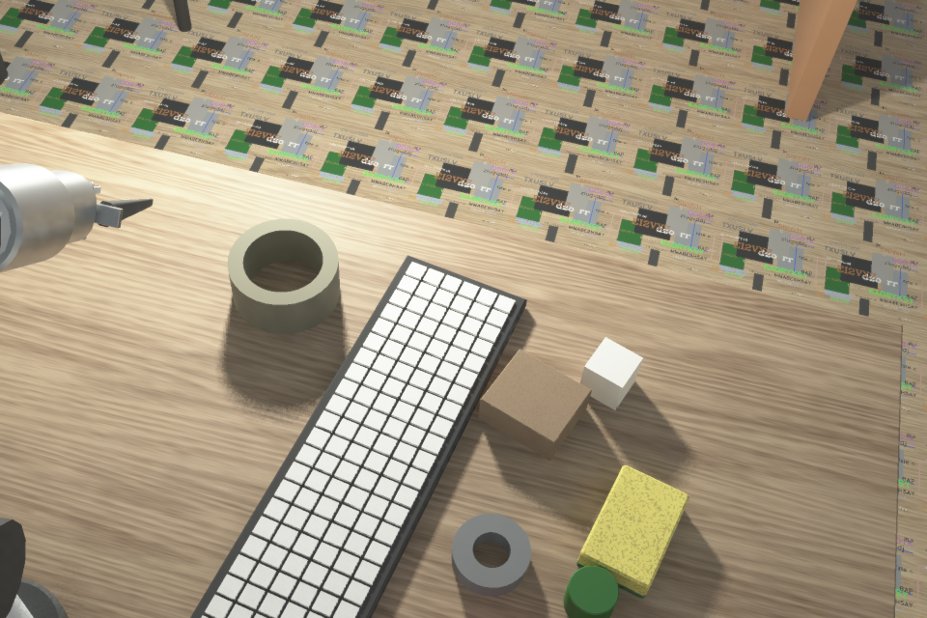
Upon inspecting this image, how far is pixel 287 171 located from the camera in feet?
6.926

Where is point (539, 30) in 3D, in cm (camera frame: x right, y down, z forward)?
(16.4, -60.2, 239.3)

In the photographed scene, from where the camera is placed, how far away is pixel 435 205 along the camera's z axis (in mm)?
2082

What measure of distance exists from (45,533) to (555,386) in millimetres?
458

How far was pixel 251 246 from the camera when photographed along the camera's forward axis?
1072 mm

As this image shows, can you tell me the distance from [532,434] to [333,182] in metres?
1.208

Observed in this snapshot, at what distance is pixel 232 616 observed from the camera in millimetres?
884

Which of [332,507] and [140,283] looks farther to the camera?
[140,283]

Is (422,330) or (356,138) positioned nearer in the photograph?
(422,330)

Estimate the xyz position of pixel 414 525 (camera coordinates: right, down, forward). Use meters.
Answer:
(-0.042, 0.185, 0.944)

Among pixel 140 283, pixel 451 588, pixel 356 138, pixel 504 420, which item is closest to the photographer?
pixel 451 588

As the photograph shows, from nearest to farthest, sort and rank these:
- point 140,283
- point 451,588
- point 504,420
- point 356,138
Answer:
point 451,588 → point 504,420 → point 140,283 → point 356,138

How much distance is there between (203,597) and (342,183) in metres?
1.293

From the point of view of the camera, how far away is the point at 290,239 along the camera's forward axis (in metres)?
1.093

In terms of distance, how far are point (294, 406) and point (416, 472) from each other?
0.137 meters

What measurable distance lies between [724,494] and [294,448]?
386 millimetres

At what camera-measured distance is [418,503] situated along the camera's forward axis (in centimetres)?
95.5

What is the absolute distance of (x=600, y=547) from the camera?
0.927 meters

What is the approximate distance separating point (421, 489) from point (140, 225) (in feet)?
1.374

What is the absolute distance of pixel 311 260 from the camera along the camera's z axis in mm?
1107

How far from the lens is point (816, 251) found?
2.069 meters

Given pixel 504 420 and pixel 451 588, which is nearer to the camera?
pixel 451 588

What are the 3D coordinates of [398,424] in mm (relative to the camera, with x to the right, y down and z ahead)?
(-59, 104, 996)
